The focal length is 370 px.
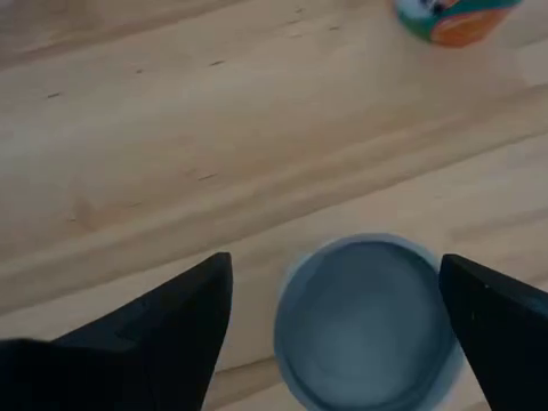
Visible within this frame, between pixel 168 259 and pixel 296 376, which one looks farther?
pixel 168 259

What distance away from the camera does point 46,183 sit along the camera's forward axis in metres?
0.189

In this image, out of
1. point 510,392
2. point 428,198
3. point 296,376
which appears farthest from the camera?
point 428,198

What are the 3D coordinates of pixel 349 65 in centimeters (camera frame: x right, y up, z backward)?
(3.9, 7.2, -18.9)

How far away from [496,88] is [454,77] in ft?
0.076

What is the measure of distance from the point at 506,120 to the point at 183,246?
0.179 meters

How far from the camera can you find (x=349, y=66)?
0.619 feet

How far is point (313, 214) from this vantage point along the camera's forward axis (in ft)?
0.603

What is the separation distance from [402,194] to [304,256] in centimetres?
5.9

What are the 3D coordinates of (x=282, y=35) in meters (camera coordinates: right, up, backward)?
(0.005, 0.087, -0.191)

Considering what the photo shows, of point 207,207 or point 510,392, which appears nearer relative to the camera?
point 510,392

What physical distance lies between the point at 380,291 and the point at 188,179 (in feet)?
0.357

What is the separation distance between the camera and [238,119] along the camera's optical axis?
18.8 cm

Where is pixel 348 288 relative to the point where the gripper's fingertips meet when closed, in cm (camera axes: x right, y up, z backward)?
(0.5, -0.8, -1.7)

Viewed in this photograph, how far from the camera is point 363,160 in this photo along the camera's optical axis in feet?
0.606

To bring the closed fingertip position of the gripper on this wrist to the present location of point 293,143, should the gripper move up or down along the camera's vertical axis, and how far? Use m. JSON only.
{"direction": "up", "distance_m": 0.051}

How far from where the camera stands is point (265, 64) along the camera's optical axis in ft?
0.624

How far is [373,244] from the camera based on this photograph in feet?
0.410

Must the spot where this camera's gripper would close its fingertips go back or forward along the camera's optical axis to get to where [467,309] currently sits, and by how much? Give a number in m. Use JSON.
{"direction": "back", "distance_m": 0.021}

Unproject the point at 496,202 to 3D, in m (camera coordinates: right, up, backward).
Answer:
(0.115, 0.002, -0.181)

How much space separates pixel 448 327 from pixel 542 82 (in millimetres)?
151

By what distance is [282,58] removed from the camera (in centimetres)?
19.0

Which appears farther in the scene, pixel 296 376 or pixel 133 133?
pixel 133 133

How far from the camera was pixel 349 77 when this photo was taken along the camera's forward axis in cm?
18.8

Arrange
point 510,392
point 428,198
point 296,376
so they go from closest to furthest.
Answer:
1. point 510,392
2. point 296,376
3. point 428,198

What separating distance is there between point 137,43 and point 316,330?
16.4 cm

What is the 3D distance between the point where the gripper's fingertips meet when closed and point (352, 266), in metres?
0.018
